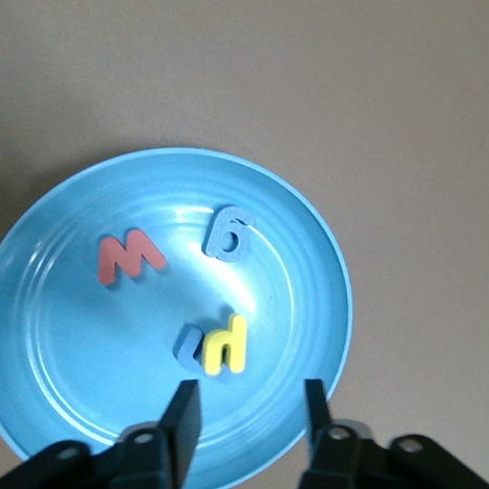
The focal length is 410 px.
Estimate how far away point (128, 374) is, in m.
0.227
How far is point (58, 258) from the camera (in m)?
0.202
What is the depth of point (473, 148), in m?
0.291
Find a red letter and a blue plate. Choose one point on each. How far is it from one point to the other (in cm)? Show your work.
Red letter: at (115, 254), depth ≈ 21.0 cm
Blue plate: at (75, 362), depth ≈ 21.5 cm
Offset in the image plane ≈ 6.2 cm
Depth offset = 21.5 − 21.0 = 0.5 cm
Distance = √(offset in the image plane² + depth offset²) = √(6.2² + 0.5²) = 6.2 cm
